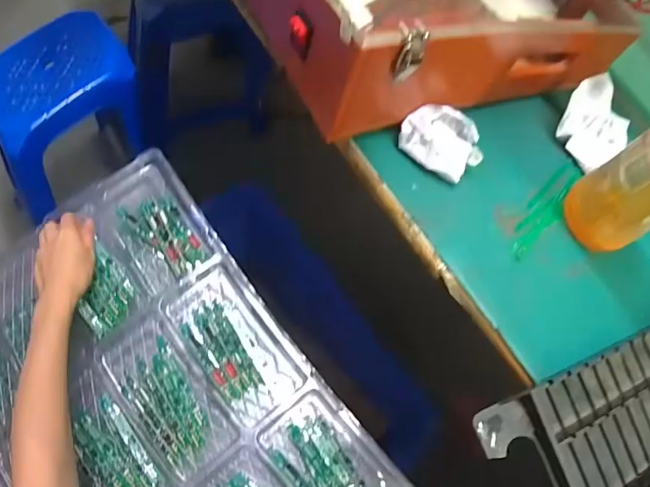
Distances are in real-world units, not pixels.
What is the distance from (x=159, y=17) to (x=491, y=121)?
75.2 cm

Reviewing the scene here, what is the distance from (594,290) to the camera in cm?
31.5

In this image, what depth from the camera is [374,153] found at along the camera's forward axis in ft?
1.109

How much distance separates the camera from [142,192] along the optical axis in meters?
0.575

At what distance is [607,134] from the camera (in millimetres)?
355

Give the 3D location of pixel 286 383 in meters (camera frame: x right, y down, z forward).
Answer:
(-0.047, 0.150, 0.504)

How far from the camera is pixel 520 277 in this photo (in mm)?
310

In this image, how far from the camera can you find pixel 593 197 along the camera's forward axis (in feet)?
0.988

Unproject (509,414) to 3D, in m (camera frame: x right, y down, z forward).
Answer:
(0.106, 0.101, 0.249)

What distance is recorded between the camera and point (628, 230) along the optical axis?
28.8 cm

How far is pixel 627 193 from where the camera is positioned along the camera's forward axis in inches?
10.78

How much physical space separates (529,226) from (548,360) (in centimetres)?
10.3

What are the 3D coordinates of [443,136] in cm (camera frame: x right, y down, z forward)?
(8.1, -7.8, 32.5)

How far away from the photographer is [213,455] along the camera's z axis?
1.502 feet
